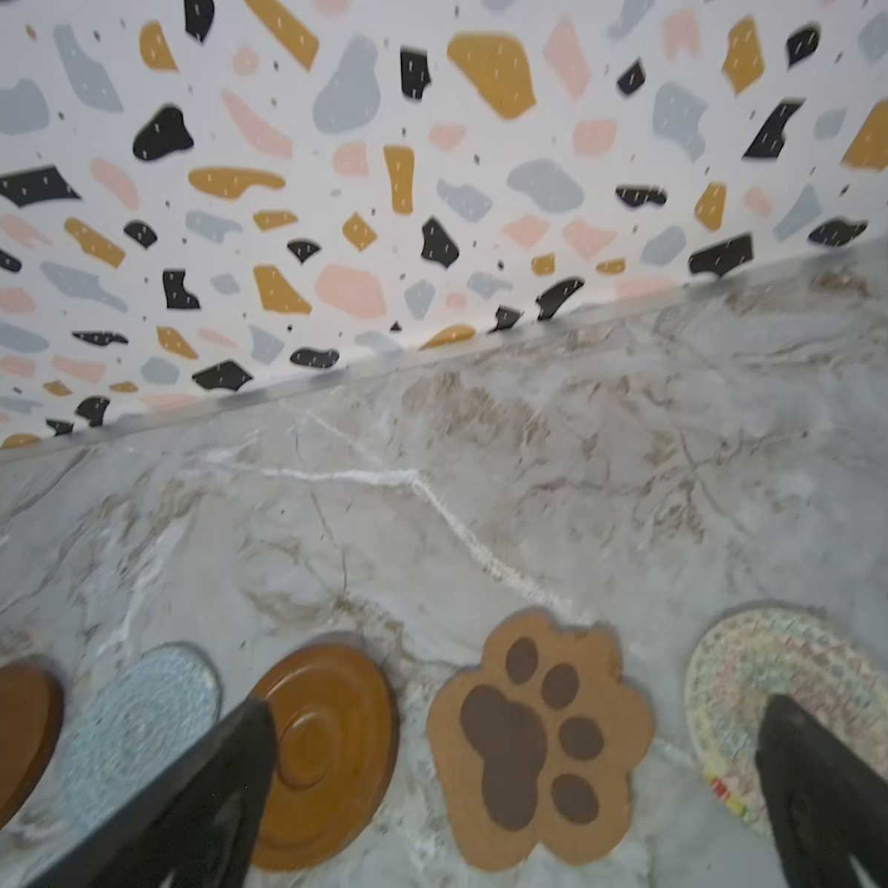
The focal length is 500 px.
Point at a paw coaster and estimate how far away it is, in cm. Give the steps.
Location: (539, 726)
Opposite edges: (437, 768), (650, 713)
Apparent span = √((650 − 437)² + (768 − 713)²) = 220 px
Real span ≈ 12.2 cm
Distance from the camera = focal length × real span ÷ apparent span = 500 × 12.2 ÷ 220 = 27.7 cm
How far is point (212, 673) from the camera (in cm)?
34.1
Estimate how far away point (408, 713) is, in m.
0.303
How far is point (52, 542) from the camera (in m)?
0.439
